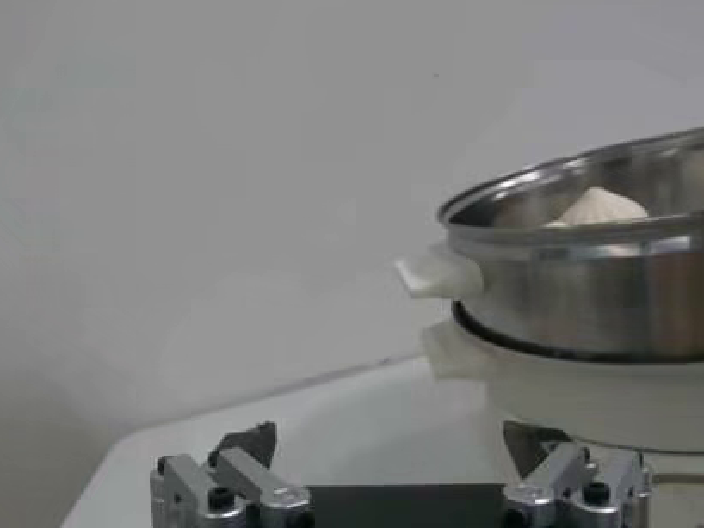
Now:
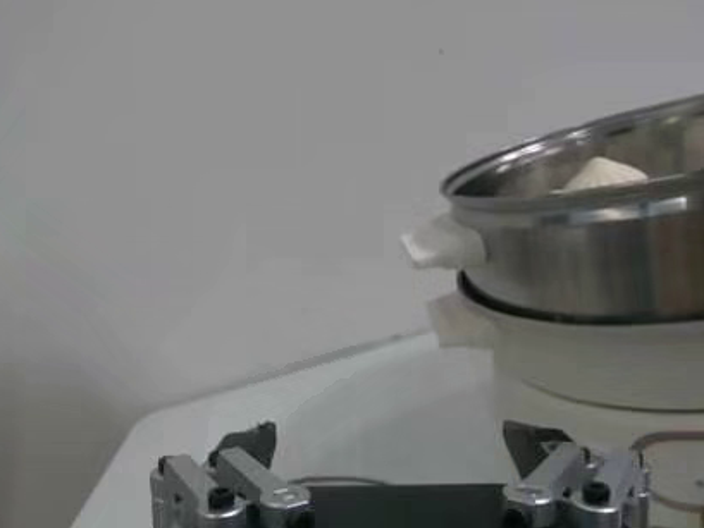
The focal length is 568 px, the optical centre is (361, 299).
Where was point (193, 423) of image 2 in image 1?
[175, 443]
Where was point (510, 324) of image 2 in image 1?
[506, 357]
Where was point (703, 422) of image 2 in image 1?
[703, 465]
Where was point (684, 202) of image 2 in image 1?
[686, 241]
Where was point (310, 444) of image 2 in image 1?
[296, 471]
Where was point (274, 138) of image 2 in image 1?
[268, 157]
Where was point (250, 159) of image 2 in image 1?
[243, 177]
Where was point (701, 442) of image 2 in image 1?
[701, 486]
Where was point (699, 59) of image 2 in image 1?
[693, 92]
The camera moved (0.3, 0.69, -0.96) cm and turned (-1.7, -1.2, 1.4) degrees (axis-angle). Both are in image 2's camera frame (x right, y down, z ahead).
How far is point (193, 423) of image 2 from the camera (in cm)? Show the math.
Same point in image 1: (175, 443)
Lens distortion: small
With the camera's turn undone = (175, 443) rotated by (1.7, 1.2, -1.4) degrees = (193, 429)
Shift in y = 429 - 423 = 6 px, too small to triangulate
Depth by eye ~ 66.0 cm
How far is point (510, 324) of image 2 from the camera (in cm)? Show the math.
Same point in image 1: (506, 357)
Lens distortion: small
With the camera's turn undone = (506, 357) rotated by (1.7, 1.2, -1.4) degrees = (520, 337)
Shift in y = 337 - 324 = 13 px
Pixels from centre = 337 - 299 = 38 px
Depth = (focal length * move down - pixels from centre * move ahead) / shift = (568 * 0.69 - 38 * (-0.96)) / 13 = (391.92 - (-36.48)) / 13 = 428.4 / 13 = 33.0 cm
